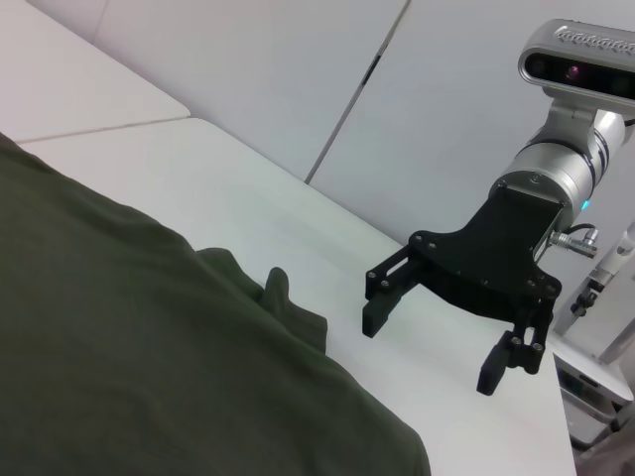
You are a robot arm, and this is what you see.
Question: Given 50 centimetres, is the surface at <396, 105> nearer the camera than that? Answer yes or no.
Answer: No.

